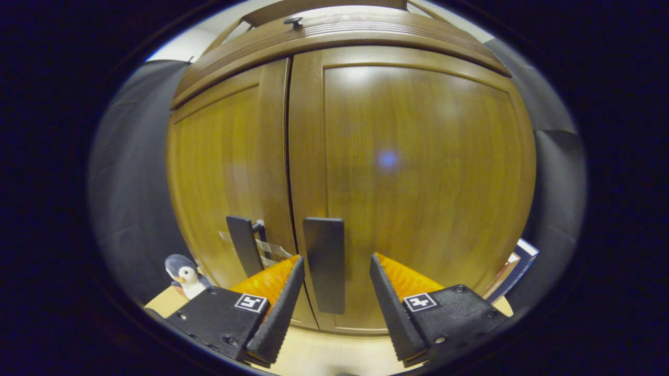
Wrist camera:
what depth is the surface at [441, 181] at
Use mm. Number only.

121

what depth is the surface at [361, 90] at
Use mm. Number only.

114

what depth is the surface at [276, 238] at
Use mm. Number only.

171

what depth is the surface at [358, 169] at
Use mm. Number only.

133

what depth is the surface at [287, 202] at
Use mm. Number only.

156

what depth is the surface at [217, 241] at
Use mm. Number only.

204

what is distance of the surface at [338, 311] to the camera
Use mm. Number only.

162

